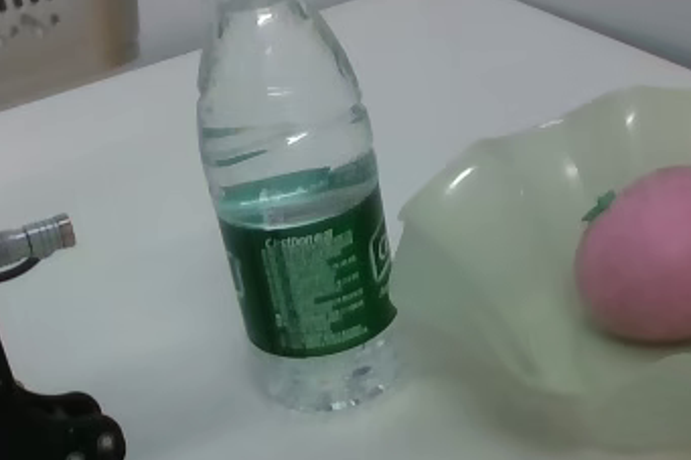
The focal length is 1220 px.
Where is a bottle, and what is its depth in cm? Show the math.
Position in the image: (296, 169)
Edge pixels: (204, 175), (373, 141)
Size in pixels = √((373 − 204)² + (175 − 141)²) = 172 px
Physical size ≈ 5.9 cm
Distance = focal length × physical size ÷ size in pixels = 1220 × 5.9 ÷ 172 = 41.8 cm
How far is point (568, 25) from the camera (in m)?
0.750
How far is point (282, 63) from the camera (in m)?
0.398
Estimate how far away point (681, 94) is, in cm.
50.3
